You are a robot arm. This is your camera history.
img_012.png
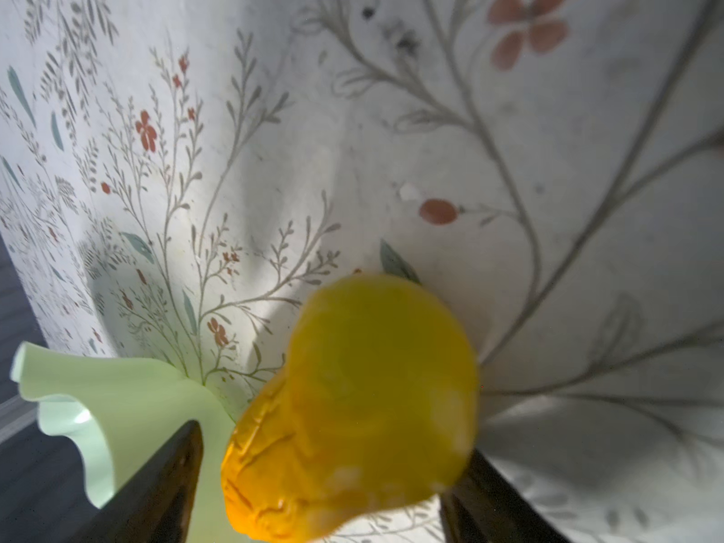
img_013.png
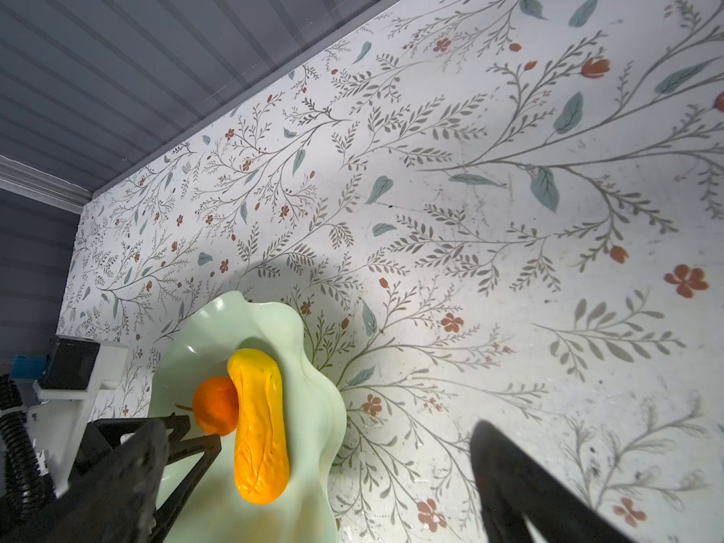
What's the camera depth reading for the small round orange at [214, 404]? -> 26.8 cm
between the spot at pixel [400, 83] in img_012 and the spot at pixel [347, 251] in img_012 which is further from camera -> the spot at pixel [347, 251] in img_012
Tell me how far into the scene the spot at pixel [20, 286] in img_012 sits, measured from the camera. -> 44.8 cm
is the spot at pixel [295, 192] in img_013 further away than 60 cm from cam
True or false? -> false
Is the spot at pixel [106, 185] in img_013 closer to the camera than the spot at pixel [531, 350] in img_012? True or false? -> false
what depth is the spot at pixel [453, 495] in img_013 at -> 22.3 cm
